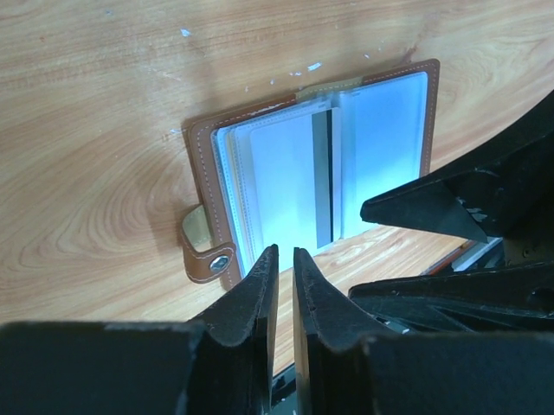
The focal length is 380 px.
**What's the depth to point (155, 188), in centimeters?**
16.9 cm

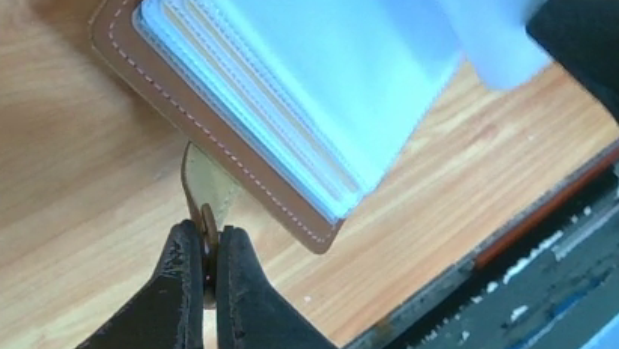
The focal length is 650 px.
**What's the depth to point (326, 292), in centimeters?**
23.8 cm

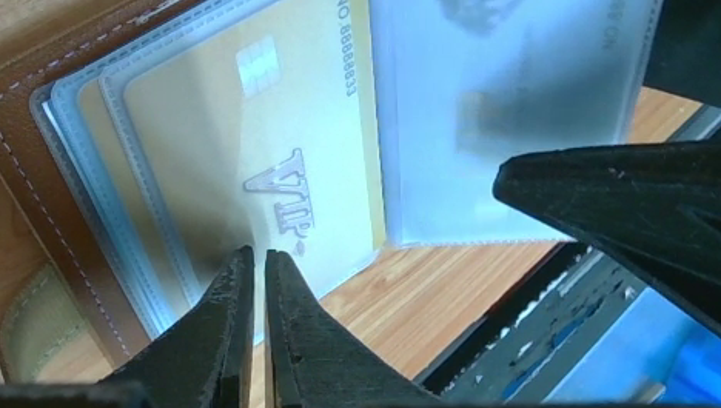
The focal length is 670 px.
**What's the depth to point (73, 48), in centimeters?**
10.0 cm

